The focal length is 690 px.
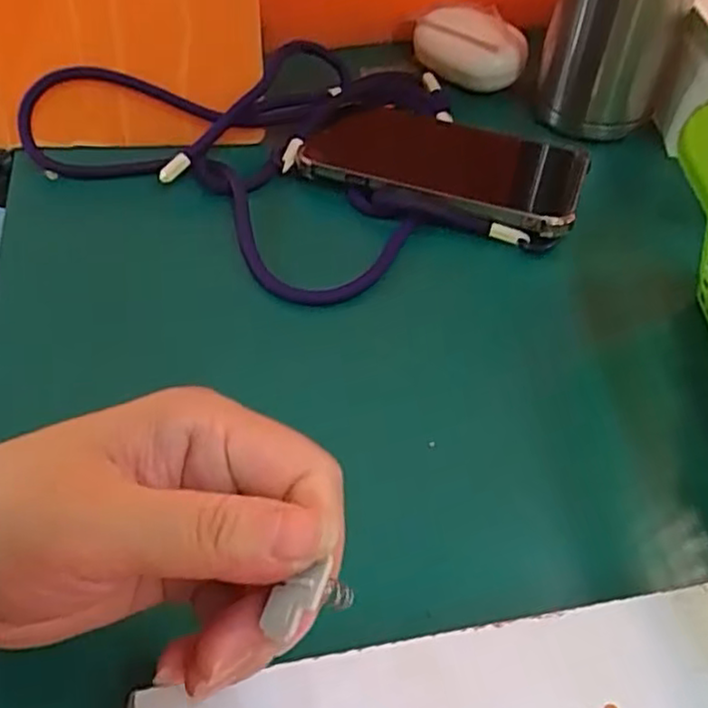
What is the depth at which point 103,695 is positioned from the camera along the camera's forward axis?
24.0cm

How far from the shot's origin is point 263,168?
424 millimetres

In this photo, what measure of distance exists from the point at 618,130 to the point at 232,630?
0.407 meters

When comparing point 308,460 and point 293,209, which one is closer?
point 308,460

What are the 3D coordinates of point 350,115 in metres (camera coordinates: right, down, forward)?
(-0.002, -0.155, 0.450)

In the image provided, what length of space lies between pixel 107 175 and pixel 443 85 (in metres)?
0.232

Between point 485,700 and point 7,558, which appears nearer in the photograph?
point 7,558

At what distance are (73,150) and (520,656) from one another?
38.8 cm

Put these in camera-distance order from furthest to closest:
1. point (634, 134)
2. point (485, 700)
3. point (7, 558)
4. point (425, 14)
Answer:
point (425, 14)
point (634, 134)
point (485, 700)
point (7, 558)

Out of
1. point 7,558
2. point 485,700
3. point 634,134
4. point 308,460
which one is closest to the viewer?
point 7,558

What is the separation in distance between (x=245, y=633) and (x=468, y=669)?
0.292 feet

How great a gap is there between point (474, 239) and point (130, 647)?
268 mm

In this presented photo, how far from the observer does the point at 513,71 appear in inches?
18.56

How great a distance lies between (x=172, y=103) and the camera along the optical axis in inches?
16.67

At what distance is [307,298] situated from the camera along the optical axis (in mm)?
357

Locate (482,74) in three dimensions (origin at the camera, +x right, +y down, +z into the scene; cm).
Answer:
(8.7, -18.9, 46.9)

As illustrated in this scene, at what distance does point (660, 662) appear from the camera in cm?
22.6

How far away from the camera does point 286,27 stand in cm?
46.2

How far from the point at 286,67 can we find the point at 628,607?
0.355 metres

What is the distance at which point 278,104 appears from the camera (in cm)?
43.2

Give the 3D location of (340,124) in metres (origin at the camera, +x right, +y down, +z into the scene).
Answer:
(-0.008, -0.145, 0.438)

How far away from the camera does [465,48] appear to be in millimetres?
473

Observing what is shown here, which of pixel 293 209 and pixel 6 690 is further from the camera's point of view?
pixel 293 209
